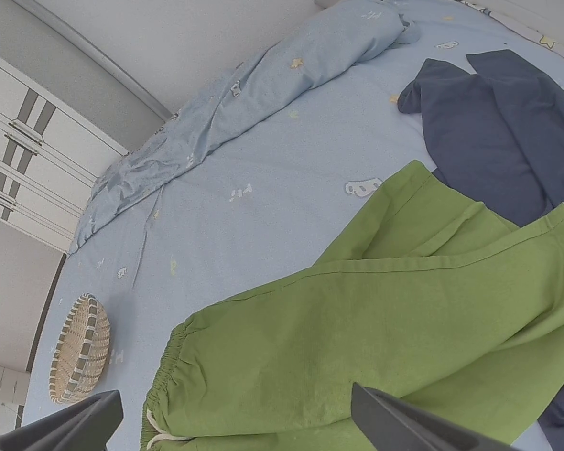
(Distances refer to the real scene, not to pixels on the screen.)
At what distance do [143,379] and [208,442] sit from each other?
0.22 metres

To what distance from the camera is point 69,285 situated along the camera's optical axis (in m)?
0.79

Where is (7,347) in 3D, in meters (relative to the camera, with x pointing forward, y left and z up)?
(1.525, 3.186, -1.308)

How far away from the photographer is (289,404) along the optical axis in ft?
0.60

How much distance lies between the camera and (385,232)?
285 mm

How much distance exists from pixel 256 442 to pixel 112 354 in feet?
1.32

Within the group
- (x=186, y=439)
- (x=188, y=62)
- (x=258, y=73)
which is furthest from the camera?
(x=188, y=62)

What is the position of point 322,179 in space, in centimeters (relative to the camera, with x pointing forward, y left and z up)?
(38.8, -6.3, 7.0)

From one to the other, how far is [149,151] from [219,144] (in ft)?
1.34

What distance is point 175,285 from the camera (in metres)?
0.42

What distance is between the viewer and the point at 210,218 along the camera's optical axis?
479 millimetres

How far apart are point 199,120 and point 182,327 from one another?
0.59m

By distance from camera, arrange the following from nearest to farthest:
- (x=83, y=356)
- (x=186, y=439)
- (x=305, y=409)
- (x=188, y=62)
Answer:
(x=305, y=409)
(x=186, y=439)
(x=83, y=356)
(x=188, y=62)

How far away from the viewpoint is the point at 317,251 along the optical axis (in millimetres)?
322

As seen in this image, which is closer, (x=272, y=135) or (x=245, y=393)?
(x=245, y=393)

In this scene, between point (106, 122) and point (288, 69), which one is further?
point (106, 122)

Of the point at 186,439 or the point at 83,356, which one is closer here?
the point at 186,439

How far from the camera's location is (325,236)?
328 millimetres

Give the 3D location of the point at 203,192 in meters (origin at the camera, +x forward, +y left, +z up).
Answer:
(0.549, 0.176, 0.078)

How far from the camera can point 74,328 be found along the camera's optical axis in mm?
481

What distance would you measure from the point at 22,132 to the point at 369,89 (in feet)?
5.49

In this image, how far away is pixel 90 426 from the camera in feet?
0.14

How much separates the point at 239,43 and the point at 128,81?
0.73 metres
